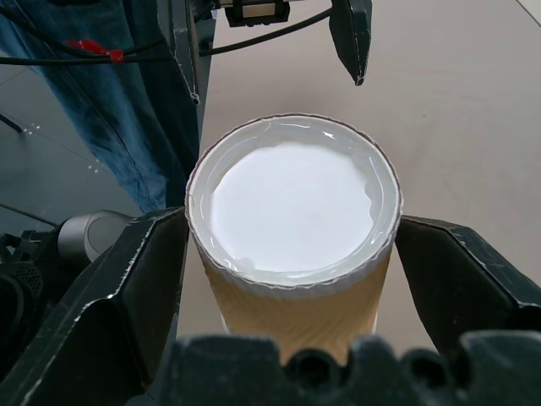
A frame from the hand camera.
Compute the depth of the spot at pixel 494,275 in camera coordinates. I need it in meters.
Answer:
0.062
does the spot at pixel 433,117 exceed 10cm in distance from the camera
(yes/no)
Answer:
yes
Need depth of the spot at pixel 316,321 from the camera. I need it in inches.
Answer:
3.2
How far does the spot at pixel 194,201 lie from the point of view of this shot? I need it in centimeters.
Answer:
8.7
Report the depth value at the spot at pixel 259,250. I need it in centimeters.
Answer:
7.8
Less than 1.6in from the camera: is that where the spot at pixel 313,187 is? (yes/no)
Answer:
no
